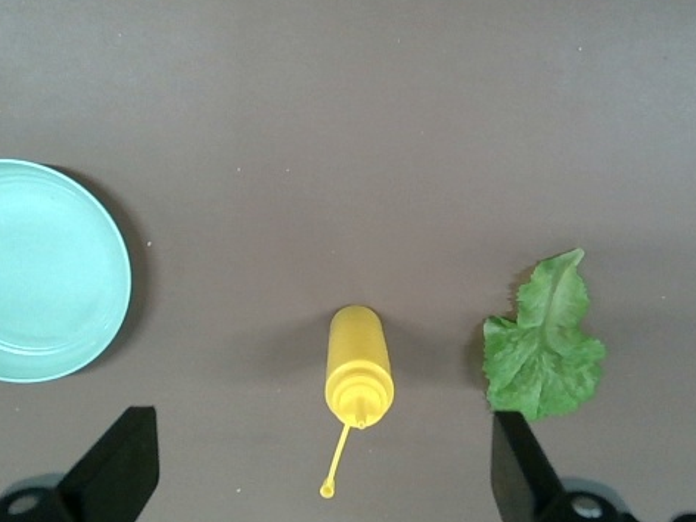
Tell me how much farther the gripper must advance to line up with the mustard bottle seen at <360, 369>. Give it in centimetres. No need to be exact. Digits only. 22
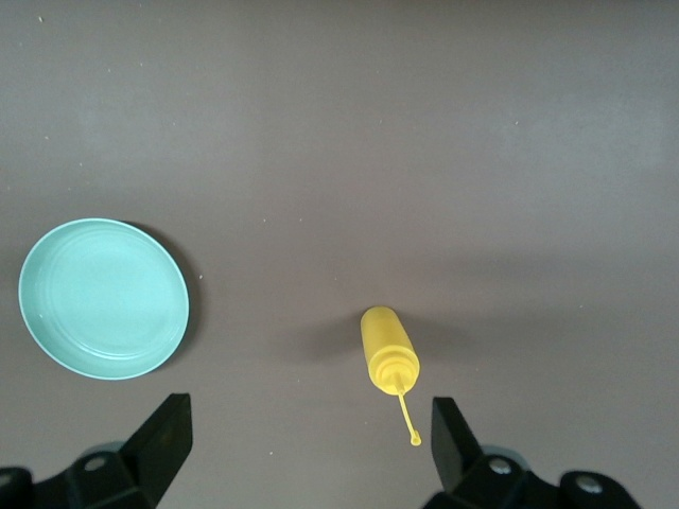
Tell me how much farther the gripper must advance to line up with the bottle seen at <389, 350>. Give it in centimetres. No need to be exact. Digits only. 22
